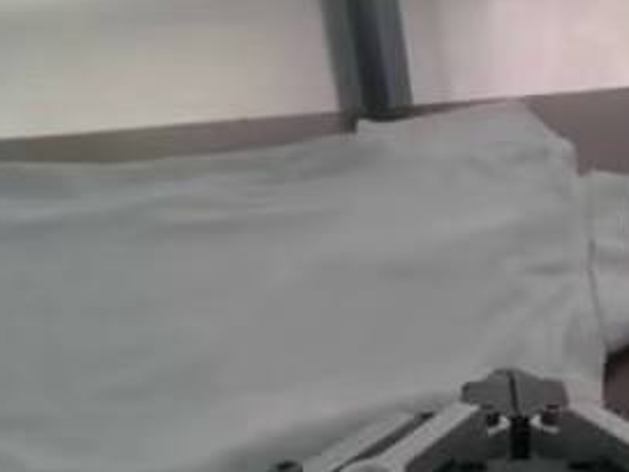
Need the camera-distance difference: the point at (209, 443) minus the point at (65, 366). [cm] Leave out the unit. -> -8.8
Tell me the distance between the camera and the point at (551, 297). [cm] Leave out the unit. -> 41.1
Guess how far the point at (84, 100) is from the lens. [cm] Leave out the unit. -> 111.3
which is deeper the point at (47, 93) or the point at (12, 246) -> point at (47, 93)
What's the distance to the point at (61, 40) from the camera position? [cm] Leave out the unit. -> 109.1
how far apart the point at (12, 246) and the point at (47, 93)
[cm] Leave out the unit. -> 56.3
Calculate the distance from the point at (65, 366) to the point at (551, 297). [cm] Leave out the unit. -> 26.6
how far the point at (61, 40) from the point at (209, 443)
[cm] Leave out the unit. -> 85.9
